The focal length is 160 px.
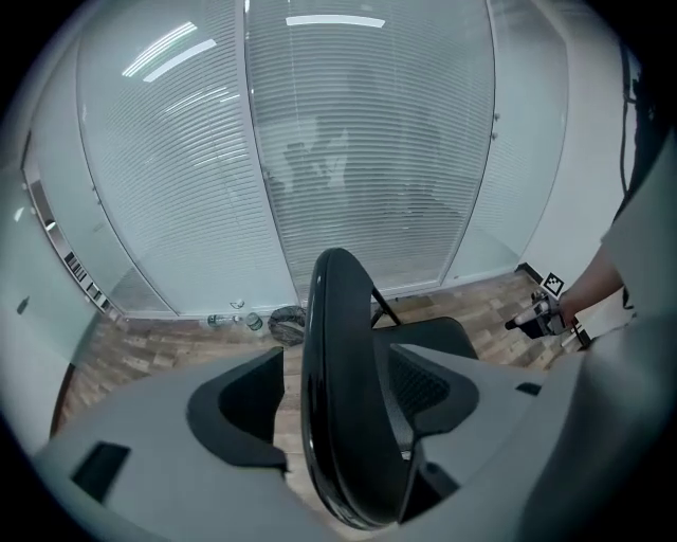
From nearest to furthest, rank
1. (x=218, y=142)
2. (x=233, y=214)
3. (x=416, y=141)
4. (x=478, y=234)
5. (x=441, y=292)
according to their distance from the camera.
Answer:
(x=218, y=142) → (x=416, y=141) → (x=233, y=214) → (x=478, y=234) → (x=441, y=292)

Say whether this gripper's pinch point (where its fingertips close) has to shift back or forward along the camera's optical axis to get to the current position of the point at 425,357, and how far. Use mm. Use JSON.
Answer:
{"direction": "back", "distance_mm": 30}

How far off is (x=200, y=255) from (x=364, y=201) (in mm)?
935

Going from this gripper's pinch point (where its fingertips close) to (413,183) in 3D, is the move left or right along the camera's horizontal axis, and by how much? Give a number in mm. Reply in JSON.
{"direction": "right", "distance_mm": 341}

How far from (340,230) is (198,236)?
29.42 inches

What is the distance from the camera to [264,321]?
1.085 metres

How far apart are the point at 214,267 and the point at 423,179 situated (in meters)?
1.228

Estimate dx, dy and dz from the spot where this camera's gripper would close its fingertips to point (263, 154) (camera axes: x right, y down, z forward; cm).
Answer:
(-30.2, -50.2, 39.5)

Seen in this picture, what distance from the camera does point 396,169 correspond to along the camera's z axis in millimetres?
622

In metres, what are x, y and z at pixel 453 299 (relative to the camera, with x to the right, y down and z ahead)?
(0.970, 0.251, 1.191)

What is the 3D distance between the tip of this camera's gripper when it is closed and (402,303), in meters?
1.208

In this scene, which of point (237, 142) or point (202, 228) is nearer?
point (237, 142)

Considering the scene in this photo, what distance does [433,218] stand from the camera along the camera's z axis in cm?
81.2

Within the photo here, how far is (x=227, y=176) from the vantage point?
523mm

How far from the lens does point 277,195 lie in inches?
24.62

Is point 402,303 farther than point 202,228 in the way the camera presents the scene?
Yes

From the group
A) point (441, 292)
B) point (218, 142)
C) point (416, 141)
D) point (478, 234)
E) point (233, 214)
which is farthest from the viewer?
point (441, 292)

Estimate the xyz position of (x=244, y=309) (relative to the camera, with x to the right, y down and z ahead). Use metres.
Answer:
(-0.709, 0.298, 1.075)

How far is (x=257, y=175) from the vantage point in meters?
0.537

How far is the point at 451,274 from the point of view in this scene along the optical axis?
1.179 meters

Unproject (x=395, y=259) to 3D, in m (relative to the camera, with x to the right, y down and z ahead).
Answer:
(0.350, -0.063, 0.980)

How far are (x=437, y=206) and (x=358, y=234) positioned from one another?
0.472m

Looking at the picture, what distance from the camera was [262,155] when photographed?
0.506m

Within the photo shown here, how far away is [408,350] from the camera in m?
0.093

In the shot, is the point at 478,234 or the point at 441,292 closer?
the point at 478,234

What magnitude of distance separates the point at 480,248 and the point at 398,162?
1.004 metres

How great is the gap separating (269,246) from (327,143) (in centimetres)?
54.8
